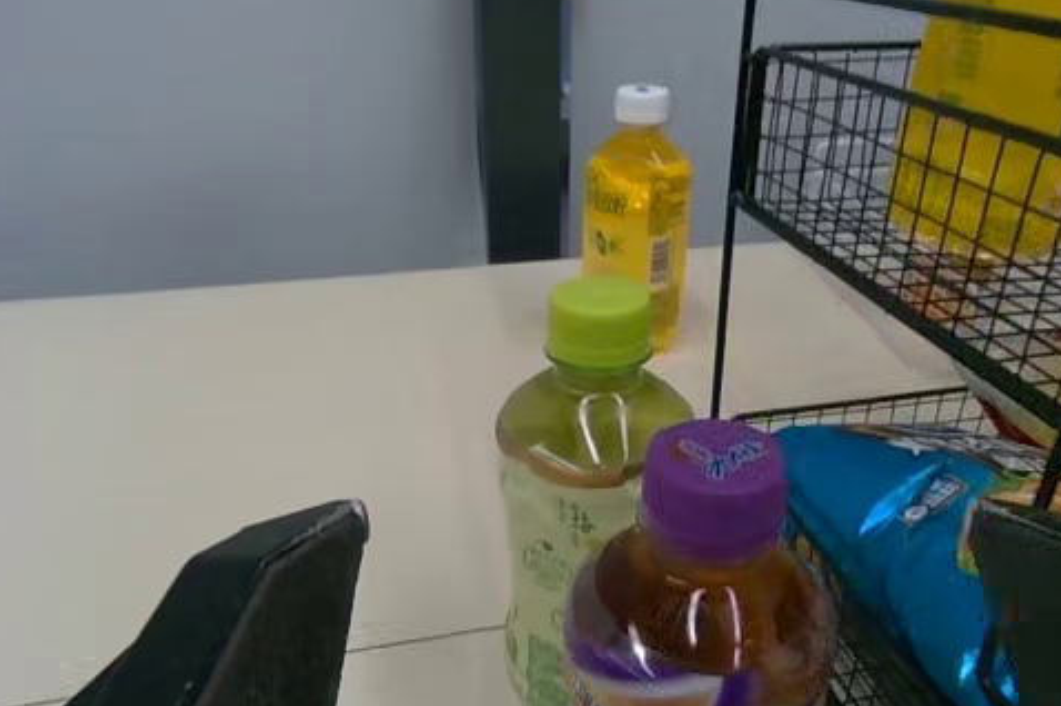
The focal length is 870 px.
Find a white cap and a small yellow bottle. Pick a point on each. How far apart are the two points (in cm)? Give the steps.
White cap: pixel (644, 105), depth ≈ 49.2 cm
Small yellow bottle: pixel (640, 172), depth ≈ 50.2 cm
Gap across the image ≈ 3.5 cm
Depth gap = 50.2 − 49.2 = 1.0 cm
Total distance = √(gap across the image² + depth gap²) = √(3.5² + 1.0²) = 3.6 cm
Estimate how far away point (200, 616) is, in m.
0.071
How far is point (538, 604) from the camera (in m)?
0.288
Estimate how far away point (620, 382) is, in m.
0.251
